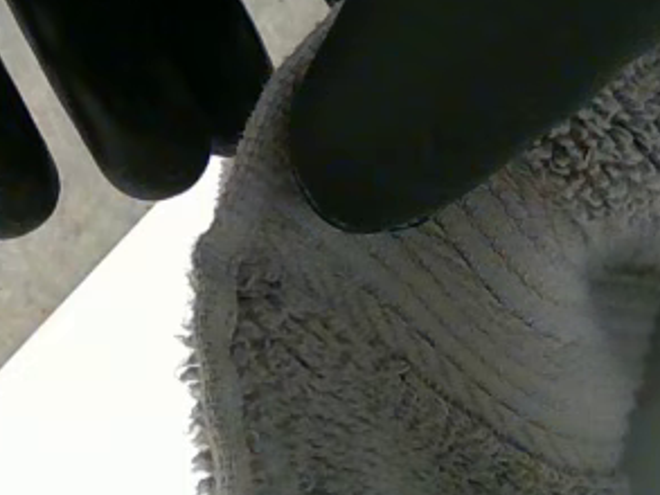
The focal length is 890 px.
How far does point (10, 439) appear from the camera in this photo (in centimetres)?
50.8

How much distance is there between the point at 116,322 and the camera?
52.5 cm

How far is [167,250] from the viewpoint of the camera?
0.56m

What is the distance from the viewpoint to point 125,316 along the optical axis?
52.2 centimetres

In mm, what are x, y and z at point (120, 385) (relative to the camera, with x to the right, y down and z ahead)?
(-108, 71, 449)

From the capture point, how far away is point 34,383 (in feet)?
1.82

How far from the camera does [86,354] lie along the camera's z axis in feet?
1.71

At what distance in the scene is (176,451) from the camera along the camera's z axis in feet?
1.17

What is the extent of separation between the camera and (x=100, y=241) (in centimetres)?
64.5

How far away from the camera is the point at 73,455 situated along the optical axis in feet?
1.40

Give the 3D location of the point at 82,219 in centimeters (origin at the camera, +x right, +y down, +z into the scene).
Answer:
(-18.2, -2.1, 63.7)
